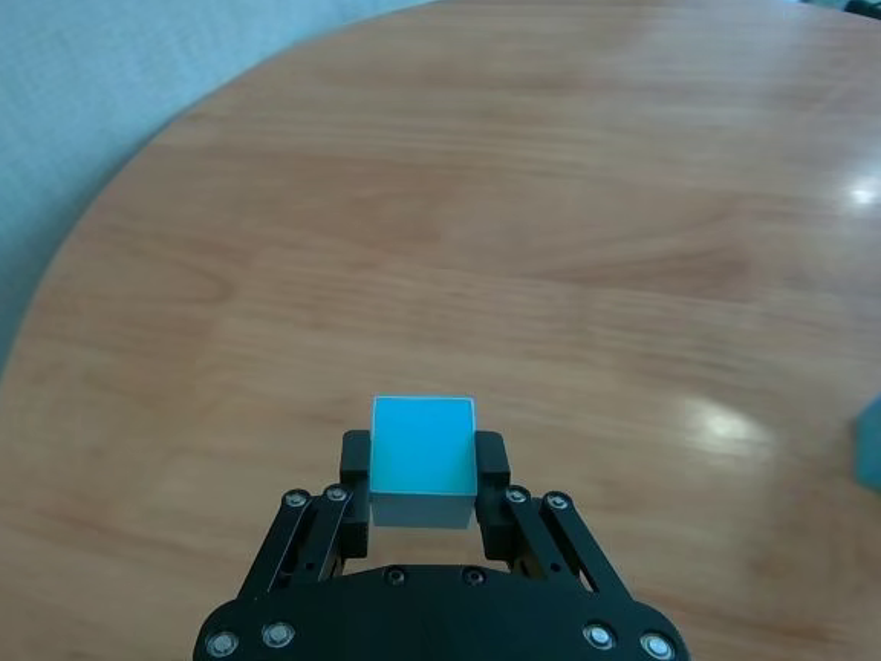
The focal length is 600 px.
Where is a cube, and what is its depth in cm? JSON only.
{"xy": [424, 435], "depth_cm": 17.0}
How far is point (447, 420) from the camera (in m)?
0.17
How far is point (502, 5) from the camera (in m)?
0.45
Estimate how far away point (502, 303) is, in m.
0.28
